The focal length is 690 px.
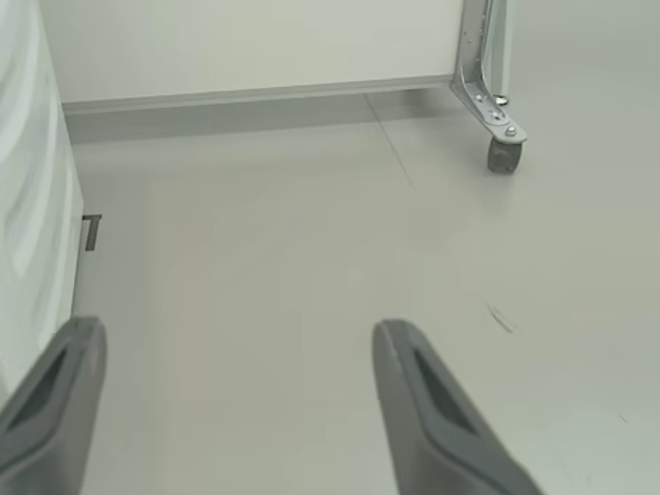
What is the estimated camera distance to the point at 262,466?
0.522 meters

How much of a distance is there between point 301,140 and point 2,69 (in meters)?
0.542

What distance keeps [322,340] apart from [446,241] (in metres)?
0.219

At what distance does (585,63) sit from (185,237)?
0.785m

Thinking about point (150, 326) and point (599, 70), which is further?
point (599, 70)

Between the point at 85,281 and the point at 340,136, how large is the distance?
0.451 metres

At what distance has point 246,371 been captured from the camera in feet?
2.016

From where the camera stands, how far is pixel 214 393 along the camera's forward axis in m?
0.588

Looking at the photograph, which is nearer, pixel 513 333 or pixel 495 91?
pixel 513 333

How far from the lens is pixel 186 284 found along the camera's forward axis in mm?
720

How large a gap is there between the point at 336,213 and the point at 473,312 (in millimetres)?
224

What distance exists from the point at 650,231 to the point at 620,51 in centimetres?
58.9

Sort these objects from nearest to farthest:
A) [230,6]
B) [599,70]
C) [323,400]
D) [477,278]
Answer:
[323,400] → [477,278] → [230,6] → [599,70]

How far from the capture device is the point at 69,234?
2.289ft

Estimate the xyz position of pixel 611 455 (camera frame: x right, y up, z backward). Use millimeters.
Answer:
(214, -162, -556)

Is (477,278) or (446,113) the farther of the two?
(446,113)

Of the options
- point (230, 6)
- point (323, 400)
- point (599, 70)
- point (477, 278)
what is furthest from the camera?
point (599, 70)

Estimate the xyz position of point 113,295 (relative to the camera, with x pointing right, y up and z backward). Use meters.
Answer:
(-0.228, -0.050, -0.705)

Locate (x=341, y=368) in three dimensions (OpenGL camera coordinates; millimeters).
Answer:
(9, -110, -624)

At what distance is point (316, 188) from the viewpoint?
0.896 m

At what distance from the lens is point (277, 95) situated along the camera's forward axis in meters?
0.986

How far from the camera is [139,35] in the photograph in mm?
894

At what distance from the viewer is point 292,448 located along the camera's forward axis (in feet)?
1.775
